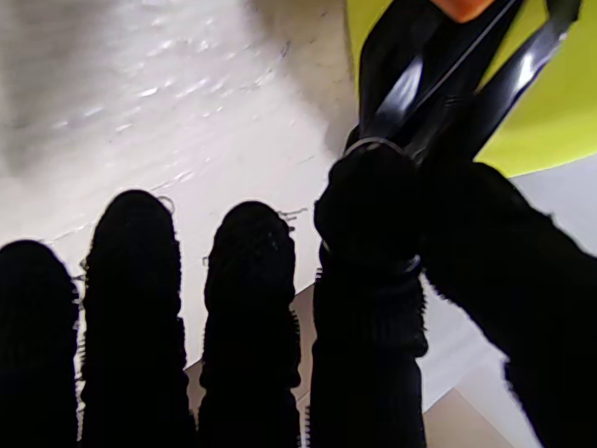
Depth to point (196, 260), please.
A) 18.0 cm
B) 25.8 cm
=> B
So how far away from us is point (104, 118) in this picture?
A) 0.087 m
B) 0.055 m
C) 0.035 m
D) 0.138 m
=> D
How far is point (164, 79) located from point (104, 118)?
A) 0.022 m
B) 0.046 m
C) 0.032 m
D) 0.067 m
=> A
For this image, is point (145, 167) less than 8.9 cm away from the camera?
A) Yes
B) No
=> B
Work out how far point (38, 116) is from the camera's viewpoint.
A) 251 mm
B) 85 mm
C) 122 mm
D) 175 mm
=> C
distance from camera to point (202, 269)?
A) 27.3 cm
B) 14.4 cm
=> A
